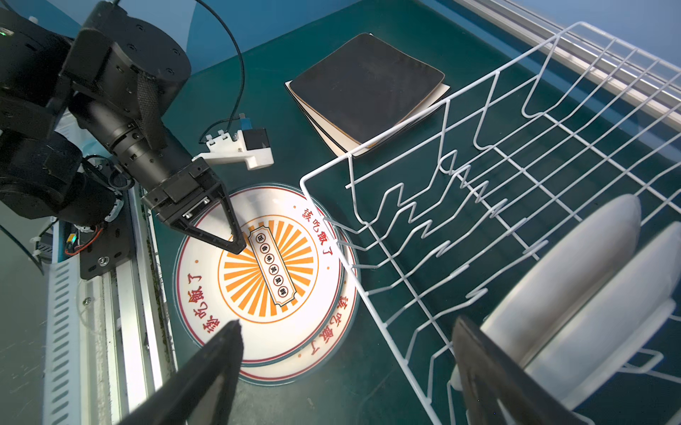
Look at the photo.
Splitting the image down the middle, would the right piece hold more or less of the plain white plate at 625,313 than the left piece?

more

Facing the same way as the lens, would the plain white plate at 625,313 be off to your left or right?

right

